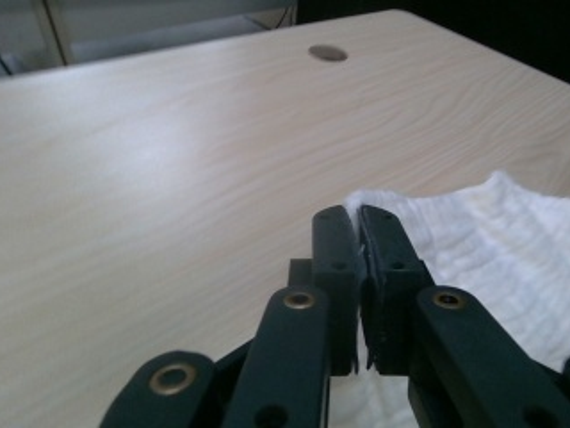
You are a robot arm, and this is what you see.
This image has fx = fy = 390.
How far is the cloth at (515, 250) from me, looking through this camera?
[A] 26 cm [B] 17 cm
[A]

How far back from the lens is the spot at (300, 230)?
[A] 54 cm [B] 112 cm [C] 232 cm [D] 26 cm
[D]

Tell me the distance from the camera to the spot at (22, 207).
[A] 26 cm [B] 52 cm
[A]

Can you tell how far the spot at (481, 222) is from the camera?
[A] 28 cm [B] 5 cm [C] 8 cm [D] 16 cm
[A]

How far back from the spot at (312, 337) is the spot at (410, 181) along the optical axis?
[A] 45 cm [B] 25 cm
[B]

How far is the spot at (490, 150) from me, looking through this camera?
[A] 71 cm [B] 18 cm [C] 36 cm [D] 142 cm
[C]

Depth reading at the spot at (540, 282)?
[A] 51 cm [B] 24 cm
[B]

